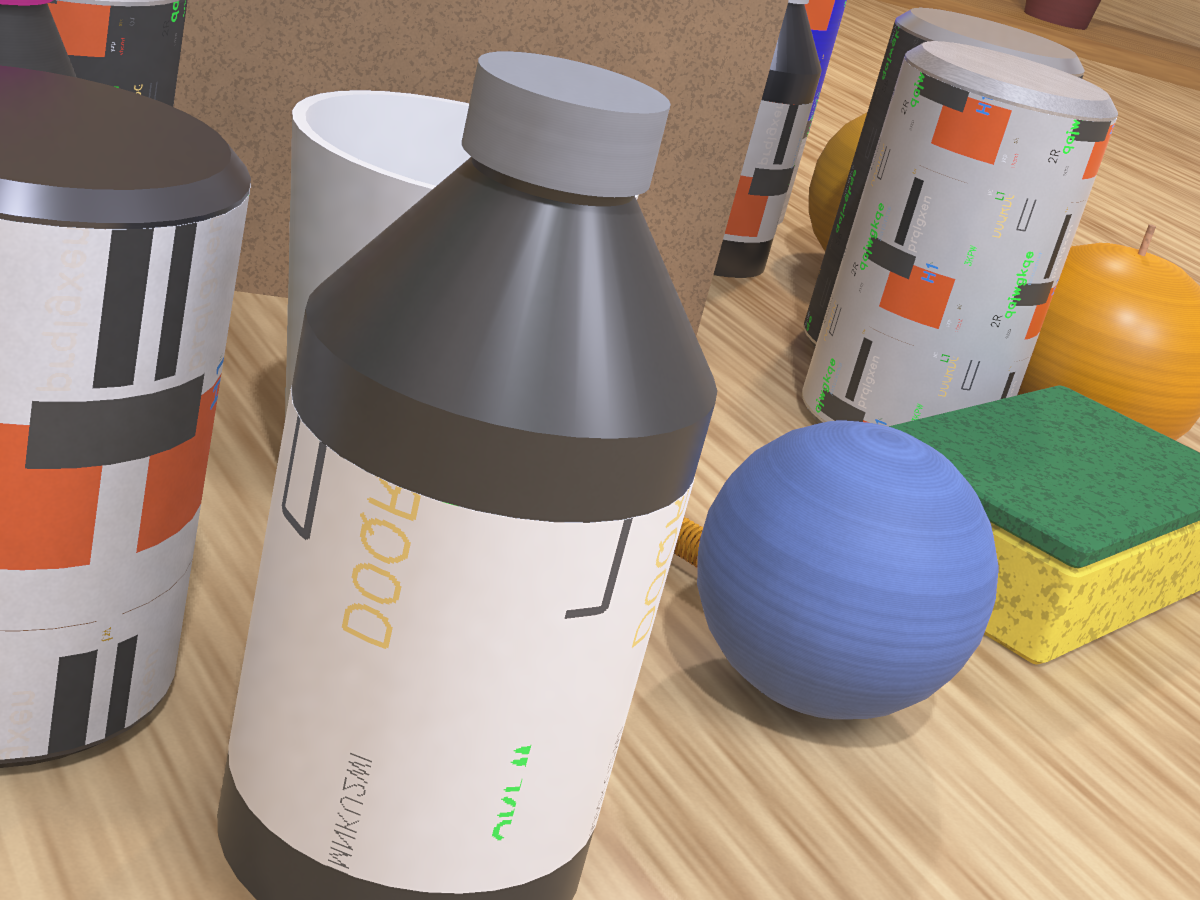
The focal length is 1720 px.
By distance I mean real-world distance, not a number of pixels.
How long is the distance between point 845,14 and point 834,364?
92.8 cm

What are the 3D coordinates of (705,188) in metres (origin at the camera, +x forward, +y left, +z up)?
(0.565, -0.035, 0.086)

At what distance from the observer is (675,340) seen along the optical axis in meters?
0.27

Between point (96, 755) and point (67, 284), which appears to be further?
point (96, 755)

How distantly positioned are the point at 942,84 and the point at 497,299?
0.29 meters

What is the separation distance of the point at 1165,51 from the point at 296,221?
1.32 metres

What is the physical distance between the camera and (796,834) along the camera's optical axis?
34.8 cm

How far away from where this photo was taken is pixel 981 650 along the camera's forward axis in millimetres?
440

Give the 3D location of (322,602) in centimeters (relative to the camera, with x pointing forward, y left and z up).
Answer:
(26.9, 4.3, -2.4)

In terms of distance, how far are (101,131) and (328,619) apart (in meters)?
0.10

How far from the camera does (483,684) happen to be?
26.7cm

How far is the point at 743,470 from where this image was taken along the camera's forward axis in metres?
0.38

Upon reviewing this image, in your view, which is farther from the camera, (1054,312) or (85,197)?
(1054,312)

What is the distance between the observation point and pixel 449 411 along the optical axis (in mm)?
249

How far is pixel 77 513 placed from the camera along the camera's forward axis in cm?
28.8

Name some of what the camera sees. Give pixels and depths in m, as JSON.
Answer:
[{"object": "can", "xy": [957, 235], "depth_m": 0.508}, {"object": "bottle", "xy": [471, 517], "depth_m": 0.254}]

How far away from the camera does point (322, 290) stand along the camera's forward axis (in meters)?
0.27

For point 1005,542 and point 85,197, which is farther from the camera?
point 1005,542
